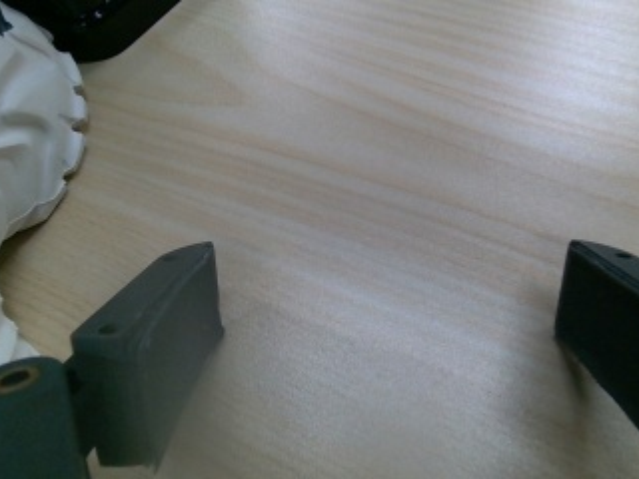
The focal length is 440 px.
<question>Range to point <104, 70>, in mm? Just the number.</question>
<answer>154</answer>
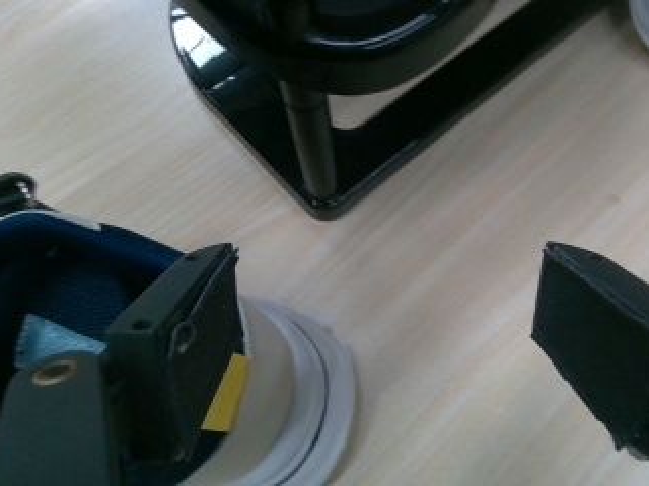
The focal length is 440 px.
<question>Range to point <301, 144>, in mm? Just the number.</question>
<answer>177</answer>
